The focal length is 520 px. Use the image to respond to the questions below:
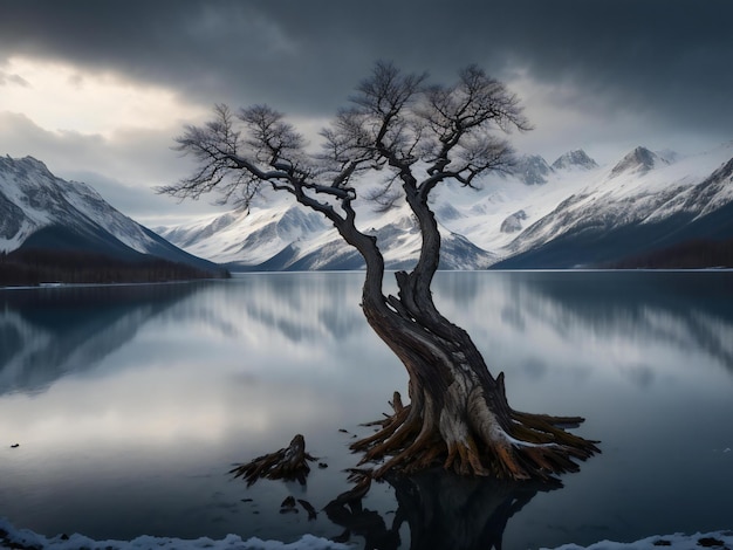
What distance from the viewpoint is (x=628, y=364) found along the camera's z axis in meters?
31.8

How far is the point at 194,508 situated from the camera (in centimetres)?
1198

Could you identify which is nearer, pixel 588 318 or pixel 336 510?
pixel 336 510

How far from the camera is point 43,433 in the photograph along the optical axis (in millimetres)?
18531

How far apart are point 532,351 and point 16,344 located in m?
40.7

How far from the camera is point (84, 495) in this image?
42.1ft

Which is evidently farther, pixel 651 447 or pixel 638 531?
pixel 651 447

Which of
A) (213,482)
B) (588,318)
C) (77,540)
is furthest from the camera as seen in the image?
(588,318)

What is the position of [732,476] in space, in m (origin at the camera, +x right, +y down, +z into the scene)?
(9.40, 5.19, 13.39)

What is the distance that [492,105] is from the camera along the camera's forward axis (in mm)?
15141

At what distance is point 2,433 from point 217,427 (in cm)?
738

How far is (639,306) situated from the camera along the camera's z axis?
71812 mm

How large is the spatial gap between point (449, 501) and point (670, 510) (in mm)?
4856

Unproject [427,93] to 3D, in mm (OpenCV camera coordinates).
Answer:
(1775, -5259, 15055)

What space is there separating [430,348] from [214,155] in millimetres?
8526

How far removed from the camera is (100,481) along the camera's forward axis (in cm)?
1375

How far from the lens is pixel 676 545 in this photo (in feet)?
32.3

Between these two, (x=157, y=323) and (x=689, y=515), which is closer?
(x=689, y=515)

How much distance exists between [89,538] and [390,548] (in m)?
5.94

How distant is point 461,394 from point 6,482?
1218cm

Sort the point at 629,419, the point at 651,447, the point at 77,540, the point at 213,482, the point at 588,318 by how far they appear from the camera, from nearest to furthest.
the point at 77,540 < the point at 213,482 < the point at 651,447 < the point at 629,419 < the point at 588,318

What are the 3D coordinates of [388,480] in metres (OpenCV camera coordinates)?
(0.56, 5.31, 13.47)

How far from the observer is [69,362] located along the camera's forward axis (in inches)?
1378
